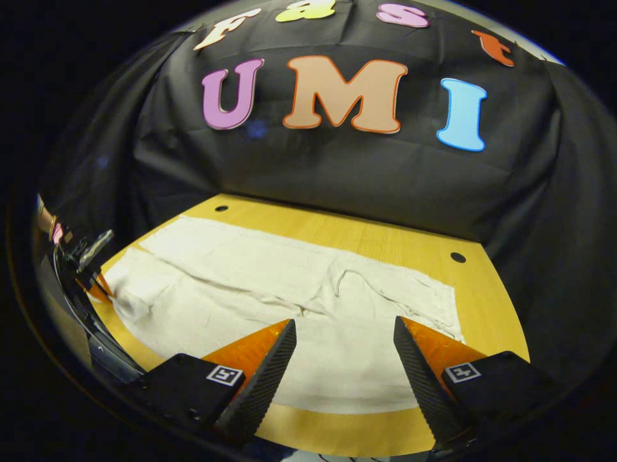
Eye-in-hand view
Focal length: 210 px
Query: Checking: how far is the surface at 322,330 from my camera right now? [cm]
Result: 32.1 cm
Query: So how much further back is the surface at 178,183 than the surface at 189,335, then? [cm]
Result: 48.5 cm
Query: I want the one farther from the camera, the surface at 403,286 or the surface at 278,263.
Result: the surface at 278,263
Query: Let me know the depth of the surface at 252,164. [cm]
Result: 70.6 cm
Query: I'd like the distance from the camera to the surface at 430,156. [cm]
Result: 52.3 cm
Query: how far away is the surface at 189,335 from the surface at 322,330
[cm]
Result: 25.4 cm
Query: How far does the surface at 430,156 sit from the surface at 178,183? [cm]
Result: 99.2 cm
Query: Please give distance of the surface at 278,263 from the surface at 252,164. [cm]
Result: 44.0 cm
